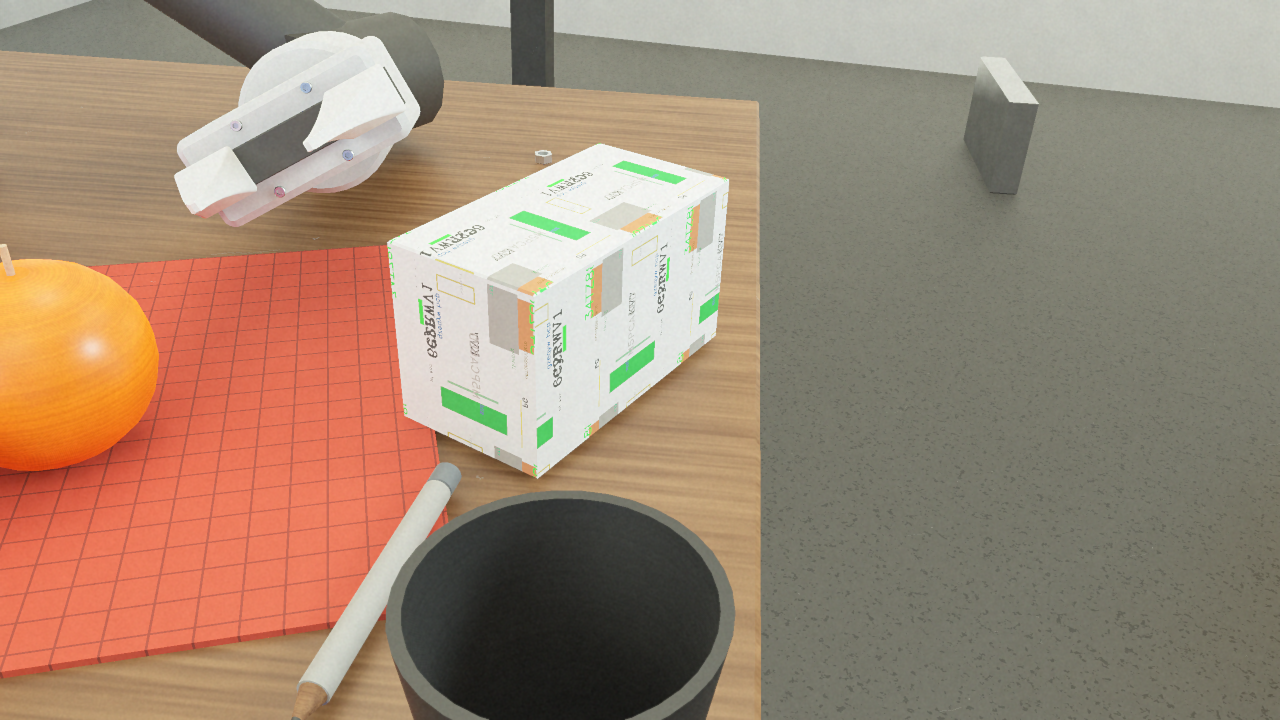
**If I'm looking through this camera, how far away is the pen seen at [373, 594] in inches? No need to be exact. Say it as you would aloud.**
Twelve inches.

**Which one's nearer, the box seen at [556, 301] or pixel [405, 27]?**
The box seen at [556, 301].

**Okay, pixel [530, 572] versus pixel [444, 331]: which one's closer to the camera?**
Pixel [530, 572].

